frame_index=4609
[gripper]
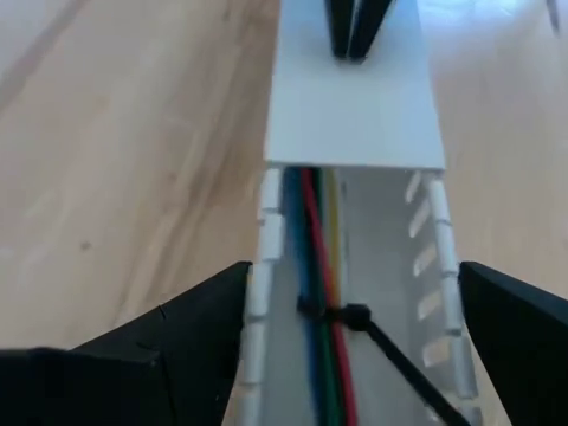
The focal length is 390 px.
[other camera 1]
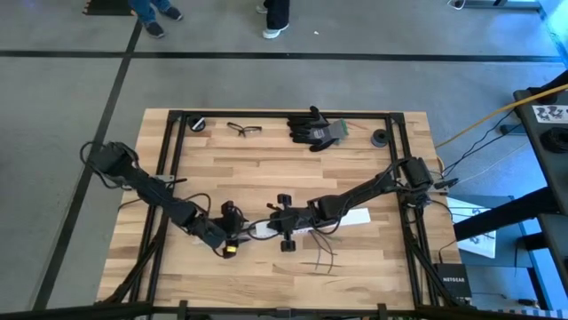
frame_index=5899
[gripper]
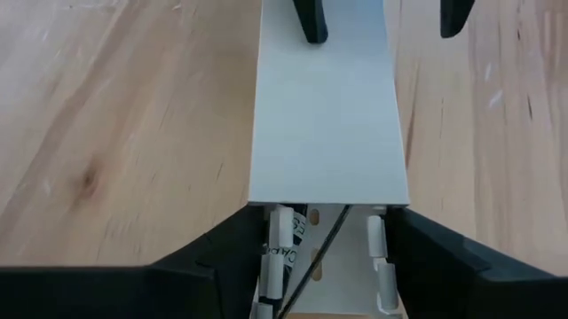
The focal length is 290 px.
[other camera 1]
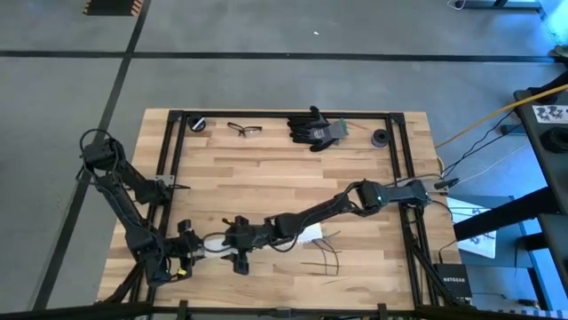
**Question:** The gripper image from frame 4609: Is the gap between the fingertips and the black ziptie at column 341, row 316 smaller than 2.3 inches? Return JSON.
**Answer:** {"answer": true}

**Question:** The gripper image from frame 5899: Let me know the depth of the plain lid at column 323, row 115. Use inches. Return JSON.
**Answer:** {"answer_in": 4.0}

